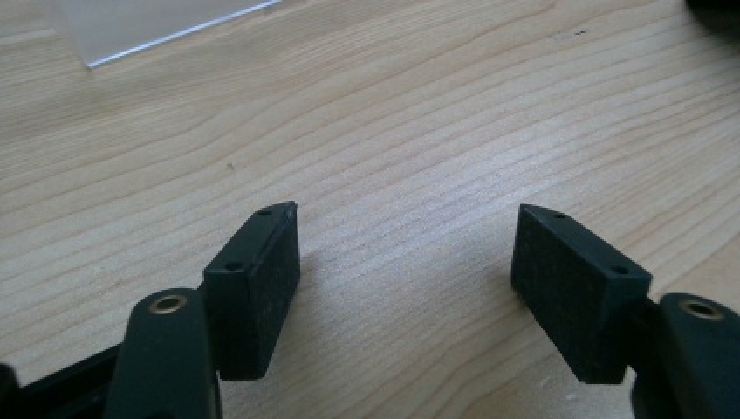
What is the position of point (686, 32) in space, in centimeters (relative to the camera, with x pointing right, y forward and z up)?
(13.6, 16.2, 7.7)

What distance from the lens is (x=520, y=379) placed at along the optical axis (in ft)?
0.311

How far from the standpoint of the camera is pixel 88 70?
150 mm

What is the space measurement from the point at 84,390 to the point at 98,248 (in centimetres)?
6.5

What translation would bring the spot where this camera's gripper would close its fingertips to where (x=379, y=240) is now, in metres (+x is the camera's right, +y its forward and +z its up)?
(-0.007, 0.001, -0.002)

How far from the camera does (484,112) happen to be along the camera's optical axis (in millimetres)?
139

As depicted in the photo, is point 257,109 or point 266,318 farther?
point 257,109

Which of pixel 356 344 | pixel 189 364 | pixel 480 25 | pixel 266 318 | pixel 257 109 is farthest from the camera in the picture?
pixel 480 25

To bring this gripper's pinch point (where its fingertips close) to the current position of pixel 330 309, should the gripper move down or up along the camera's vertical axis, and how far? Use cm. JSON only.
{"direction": "down", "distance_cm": 2.0}

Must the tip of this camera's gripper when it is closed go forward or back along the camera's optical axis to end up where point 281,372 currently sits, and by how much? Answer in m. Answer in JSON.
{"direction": "back", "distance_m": 0.018}

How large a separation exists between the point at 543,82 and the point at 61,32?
19.8 cm

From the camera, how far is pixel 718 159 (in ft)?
0.422

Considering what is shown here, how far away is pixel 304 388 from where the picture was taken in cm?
9.4

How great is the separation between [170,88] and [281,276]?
0.350ft

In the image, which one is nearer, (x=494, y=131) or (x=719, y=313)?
(x=719, y=313)

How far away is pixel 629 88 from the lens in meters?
0.146

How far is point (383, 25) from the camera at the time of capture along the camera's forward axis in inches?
6.48

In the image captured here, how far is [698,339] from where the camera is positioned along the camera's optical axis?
0.054 meters

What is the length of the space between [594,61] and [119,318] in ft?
0.623

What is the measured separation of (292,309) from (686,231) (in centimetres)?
12.1

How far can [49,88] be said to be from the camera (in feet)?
0.477

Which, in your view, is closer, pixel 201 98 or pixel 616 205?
pixel 616 205

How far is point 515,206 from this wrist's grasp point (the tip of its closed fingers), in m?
0.038

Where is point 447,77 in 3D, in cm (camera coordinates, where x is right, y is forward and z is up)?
(3.0, 14.8, 5.2)

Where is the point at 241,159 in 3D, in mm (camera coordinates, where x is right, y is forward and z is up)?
(-44, 129, 17)

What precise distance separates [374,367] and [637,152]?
11.5 cm

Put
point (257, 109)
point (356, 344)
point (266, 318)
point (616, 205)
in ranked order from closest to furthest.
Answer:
point (266, 318), point (356, 344), point (616, 205), point (257, 109)
